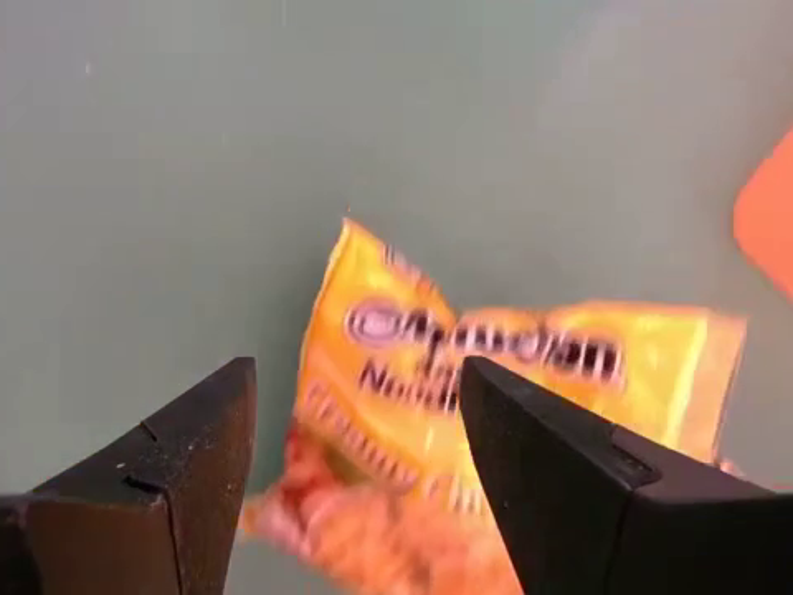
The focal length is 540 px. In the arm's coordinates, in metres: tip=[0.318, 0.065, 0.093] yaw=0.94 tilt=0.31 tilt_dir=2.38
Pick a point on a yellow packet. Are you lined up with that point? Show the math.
Yellow packet: at (400, 371)
Spot straight below the gripper: (346, 344)
Gap right in the picture ≈ 0.017 m
Gap up in the picture ≈ -0.008 m
Picture right, in the arm's axes = (cos(yaw), sin(yaw)) = (cos(0.94), sin(0.94)) = (0.590, 0.808)
Picture up, in the arm's axes = (-sin(yaw), cos(yaw)) = (-0.808, 0.590)
Move = gap right × picture right + gap up × picture up = 0.017 × (0.590, 0.808) + (-0.008) × (-0.808, 0.590) = (0.016, 0.009) m
Target = tip + move = (0.318, 0.065) + (0.016, 0.009) = (0.334, 0.074) m
Distance to move = √(0.016² + 0.009²) = 0.018 m
Lined up (within 0.02 m)? 0.018 < 0.02, so yes
